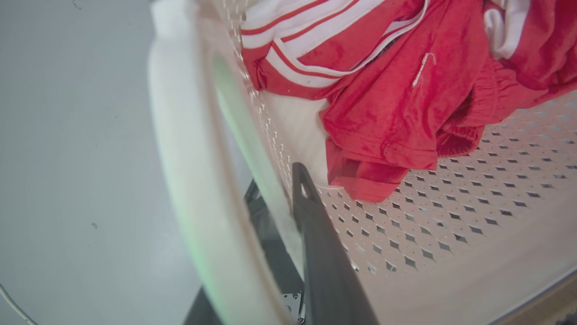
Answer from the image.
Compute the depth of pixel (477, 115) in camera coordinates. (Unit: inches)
It's 7.5 in away.
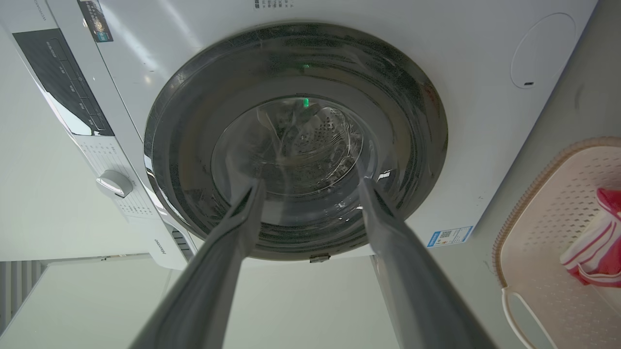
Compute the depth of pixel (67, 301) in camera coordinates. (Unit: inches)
It's 46.9 in away.
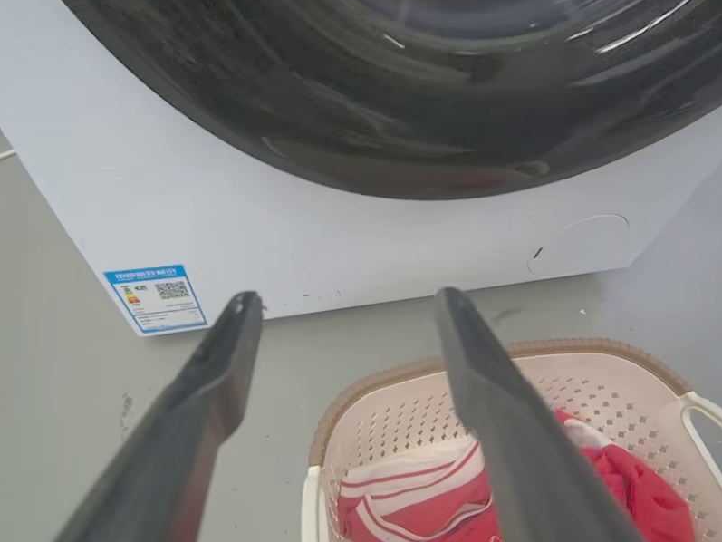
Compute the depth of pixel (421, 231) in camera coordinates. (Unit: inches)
It's 17.5 in away.
